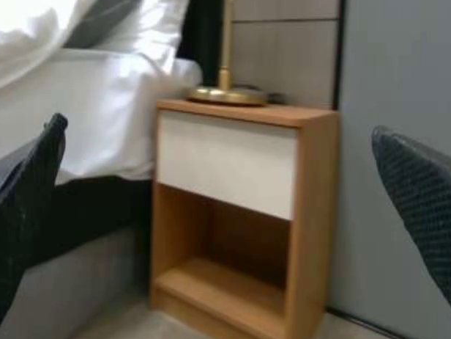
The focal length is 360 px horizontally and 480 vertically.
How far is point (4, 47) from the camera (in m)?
0.561
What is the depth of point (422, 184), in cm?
9.6
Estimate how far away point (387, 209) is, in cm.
86.7
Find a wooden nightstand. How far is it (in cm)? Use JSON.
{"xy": [244, 191], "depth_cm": 74.8}
